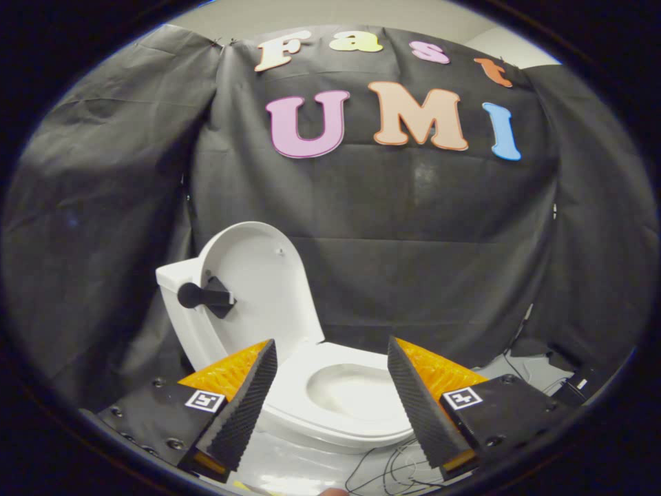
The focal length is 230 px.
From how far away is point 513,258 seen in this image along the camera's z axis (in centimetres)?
69.2

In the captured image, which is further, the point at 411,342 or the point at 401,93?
the point at 411,342

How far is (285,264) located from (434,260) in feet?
1.637

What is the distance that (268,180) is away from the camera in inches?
28.83

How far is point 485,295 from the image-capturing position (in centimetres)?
73.1

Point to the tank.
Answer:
[175, 283]

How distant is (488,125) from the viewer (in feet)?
1.813

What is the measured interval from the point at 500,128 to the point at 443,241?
1.913ft

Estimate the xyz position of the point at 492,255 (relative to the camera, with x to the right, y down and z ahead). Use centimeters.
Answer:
(61.8, 2.4, 70.2)

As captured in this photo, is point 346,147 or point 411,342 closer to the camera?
point 346,147

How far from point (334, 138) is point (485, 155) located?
0.534 metres

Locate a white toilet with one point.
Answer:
(331,406)

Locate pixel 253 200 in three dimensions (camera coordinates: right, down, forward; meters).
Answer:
(-0.271, -0.192, 0.750)

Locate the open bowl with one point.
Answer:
[352,389]

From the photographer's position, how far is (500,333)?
74.8cm

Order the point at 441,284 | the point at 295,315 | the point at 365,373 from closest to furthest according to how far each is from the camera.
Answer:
the point at 365,373, the point at 295,315, the point at 441,284

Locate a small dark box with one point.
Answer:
(569, 385)

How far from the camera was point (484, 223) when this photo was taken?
0.678 metres

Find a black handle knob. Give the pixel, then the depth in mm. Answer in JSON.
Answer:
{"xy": [204, 295], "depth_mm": 330}

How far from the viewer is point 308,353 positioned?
22.57 inches

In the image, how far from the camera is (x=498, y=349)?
76.5cm

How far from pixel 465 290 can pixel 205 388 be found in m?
0.885
